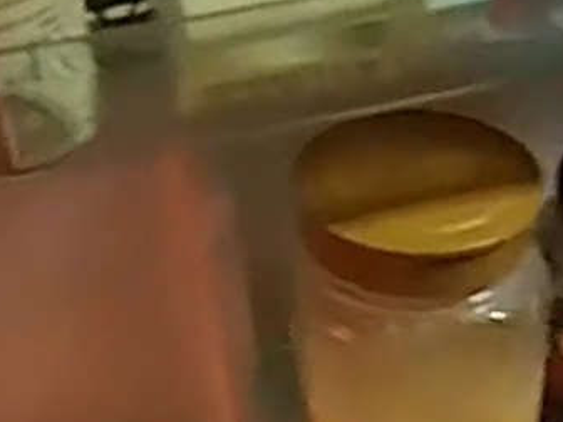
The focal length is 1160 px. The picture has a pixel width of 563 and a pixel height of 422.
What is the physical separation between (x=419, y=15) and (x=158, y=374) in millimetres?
213

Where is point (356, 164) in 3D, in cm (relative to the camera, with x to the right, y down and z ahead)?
(2.3, -1.4, 35.8)

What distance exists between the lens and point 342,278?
354mm

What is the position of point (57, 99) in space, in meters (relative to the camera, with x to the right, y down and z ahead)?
(-0.051, -0.025, 0.265)

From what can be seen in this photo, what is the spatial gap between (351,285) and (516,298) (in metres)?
0.051

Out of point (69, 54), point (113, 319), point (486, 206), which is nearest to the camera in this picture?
point (69, 54)

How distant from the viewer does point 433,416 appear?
37.3cm

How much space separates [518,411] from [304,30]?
0.175 metres

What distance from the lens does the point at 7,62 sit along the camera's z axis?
25.5 centimetres

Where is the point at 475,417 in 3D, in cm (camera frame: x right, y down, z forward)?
(6.3, 6.8, 37.7)

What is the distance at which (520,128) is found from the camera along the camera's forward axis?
0.407 m

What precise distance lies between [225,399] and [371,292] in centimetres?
12.2

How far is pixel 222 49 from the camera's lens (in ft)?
0.883

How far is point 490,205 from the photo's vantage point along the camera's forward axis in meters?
0.348

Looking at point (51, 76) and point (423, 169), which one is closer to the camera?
point (51, 76)

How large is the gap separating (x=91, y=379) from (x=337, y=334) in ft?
0.418

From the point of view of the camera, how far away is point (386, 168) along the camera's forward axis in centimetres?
35.8

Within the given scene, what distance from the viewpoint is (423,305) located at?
0.348 meters

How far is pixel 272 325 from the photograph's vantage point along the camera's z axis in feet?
1.367

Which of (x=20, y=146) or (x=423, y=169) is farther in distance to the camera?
(x=423, y=169)

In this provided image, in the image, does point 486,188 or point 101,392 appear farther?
point 101,392

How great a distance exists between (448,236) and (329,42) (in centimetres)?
8.4

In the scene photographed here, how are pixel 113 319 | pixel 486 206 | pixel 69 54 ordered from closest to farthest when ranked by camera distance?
pixel 69 54 → pixel 486 206 → pixel 113 319
